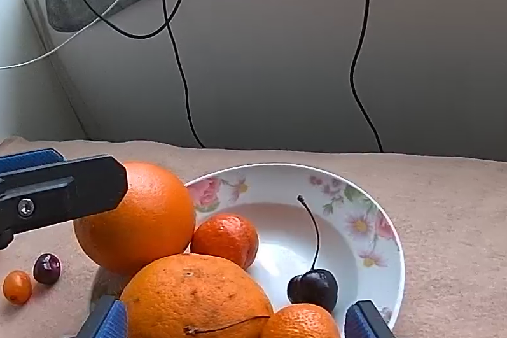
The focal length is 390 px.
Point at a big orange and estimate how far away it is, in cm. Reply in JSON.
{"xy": [150, 225], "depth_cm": 19.3}
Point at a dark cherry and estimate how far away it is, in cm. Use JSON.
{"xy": [316, 286], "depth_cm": 19.3}
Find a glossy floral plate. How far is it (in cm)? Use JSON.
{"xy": [362, 248], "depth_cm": 20.9}
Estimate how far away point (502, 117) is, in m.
0.350
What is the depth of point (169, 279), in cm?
17.0
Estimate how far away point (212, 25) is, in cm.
42.4
